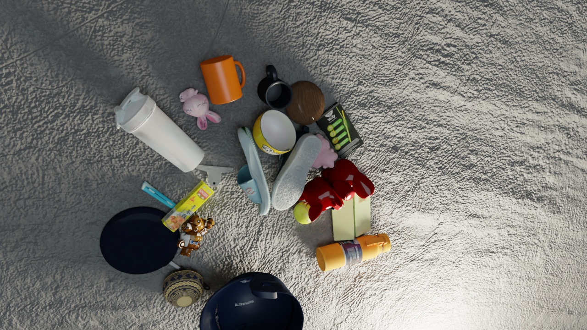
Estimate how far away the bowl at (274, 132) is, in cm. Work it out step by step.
Edges: (274, 109), (274, 155)
Real span across the view ≈ 11.7 cm
Apparent span = 155 − 109 = 46 px
Focal length ≈ 420 px
Depth = focal length × real span / apparent span = 420 × 11.7 / 46 = 106.8 cm
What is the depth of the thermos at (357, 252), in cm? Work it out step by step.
Edges: (316, 260), (390, 240)
Real span across the view ≈ 23.7 cm
Apparent span = √((390 − 316)² + (260 − 240)²) = 77 px
Depth = focal length × real span / apparent span = 420 × 23.7 / 77 = 129.3 cm
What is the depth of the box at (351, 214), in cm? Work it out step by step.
Edges: (354, 194), (354, 238)
Real span across the view ≈ 13.3 cm
Apparent span = 238 − 194 = 44 px
Depth = focal length × real span / apparent span = 420 × 13.3 / 44 = 127.0 cm
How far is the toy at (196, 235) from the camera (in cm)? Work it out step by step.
Edges: (209, 217), (185, 255)
Real span across the view ≈ 12.1 cm
Apparent span = √((209 − 185)² + (255 − 217)²) = 45 px
Depth = focal length × real span / apparent span = 420 × 12.1 / 45 = 112.9 cm
